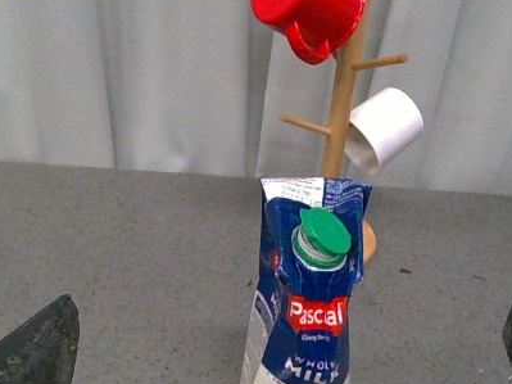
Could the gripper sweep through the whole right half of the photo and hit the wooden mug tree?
Yes.
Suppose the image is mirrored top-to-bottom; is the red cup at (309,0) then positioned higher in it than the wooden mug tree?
No.
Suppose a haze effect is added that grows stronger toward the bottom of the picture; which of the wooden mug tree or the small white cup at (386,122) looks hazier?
The small white cup.
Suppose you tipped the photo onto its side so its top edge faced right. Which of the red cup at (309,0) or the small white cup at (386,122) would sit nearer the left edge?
The small white cup.
